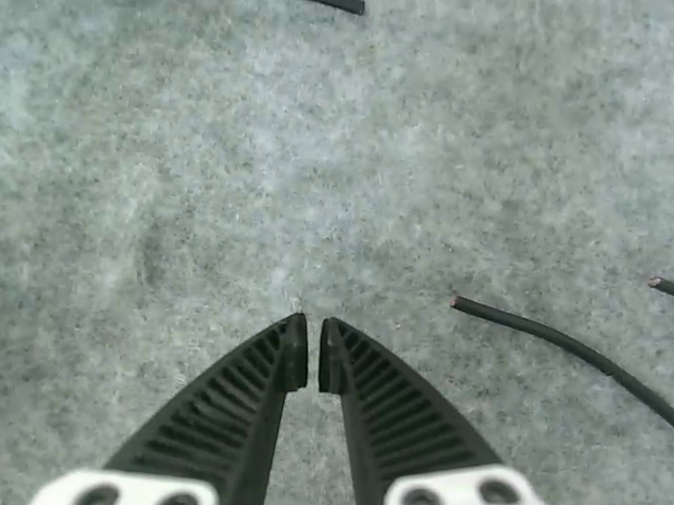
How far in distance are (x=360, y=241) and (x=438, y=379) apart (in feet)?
0.18

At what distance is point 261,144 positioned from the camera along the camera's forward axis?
17.0 cm

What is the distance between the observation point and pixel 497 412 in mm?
164

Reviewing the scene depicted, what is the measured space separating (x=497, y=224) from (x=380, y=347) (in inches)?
3.21

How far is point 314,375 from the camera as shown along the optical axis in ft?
0.53

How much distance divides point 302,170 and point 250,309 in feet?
0.17

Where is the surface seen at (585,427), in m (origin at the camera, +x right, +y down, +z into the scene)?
(0.086, 0.061, 0.165)

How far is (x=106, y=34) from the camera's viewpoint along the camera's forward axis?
0.17 meters

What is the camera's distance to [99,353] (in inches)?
6.27

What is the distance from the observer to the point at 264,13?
175 millimetres

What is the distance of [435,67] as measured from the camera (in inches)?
6.95

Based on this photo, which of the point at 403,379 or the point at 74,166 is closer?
the point at 403,379

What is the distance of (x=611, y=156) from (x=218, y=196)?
0.14 metres

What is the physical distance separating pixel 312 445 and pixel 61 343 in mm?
88

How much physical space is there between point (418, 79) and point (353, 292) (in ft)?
0.27

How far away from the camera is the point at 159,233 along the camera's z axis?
16.5 cm

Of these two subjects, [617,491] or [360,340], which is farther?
[617,491]

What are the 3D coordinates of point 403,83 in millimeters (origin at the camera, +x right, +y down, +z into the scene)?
(24, -61, 175)

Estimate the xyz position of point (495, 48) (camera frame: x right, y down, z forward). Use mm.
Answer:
(59, -76, 179)

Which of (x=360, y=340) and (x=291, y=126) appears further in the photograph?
(x=291, y=126)

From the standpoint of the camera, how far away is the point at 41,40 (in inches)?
6.67
